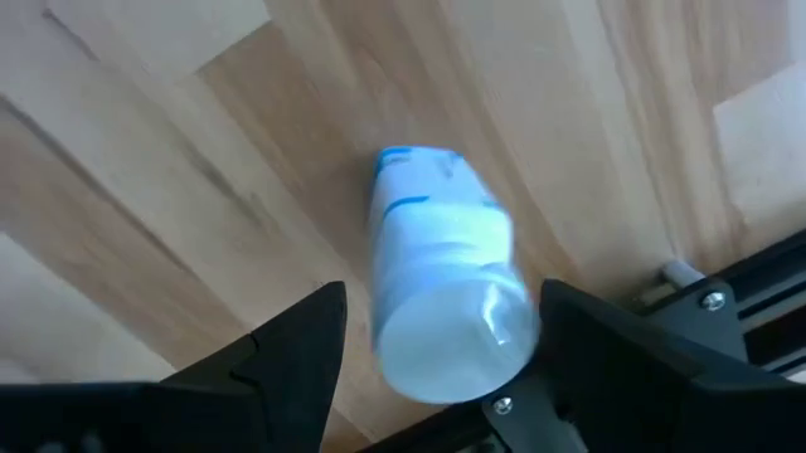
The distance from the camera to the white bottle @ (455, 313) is 0.10 m.
